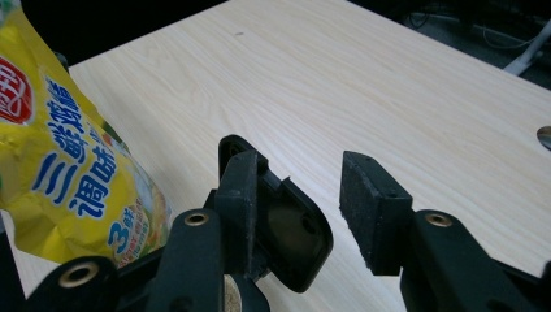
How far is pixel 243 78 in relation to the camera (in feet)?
1.329

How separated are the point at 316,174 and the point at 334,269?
0.099 metres

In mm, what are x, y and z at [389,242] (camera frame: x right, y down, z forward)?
(31, 23, 76)

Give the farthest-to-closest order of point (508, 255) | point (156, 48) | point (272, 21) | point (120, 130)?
1. point (272, 21)
2. point (156, 48)
3. point (120, 130)
4. point (508, 255)

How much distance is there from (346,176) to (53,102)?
0.173 meters

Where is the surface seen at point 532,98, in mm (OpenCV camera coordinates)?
(339, -76, 370)

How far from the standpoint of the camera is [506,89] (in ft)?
1.254

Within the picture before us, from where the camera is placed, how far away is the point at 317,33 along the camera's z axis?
0.471 m

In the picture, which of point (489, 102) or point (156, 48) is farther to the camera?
point (156, 48)

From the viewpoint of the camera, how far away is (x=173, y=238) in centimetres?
6.1

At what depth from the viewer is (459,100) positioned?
1.215 ft

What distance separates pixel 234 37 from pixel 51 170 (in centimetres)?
39.4

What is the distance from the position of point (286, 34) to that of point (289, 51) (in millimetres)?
49

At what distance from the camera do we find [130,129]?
13.94 inches

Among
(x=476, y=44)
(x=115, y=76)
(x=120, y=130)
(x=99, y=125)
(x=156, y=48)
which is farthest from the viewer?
(x=476, y=44)

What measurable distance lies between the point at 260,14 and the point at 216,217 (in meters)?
0.519

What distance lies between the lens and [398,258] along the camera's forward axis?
0.252ft

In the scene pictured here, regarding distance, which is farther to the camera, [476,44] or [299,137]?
[476,44]

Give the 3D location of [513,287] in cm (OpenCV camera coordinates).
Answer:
(4.2, 2.3, 4.9)

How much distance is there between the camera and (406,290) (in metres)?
0.072

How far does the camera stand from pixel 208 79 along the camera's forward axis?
406 mm

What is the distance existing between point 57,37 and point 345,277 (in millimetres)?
1127

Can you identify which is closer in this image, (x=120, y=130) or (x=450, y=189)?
(x=450, y=189)
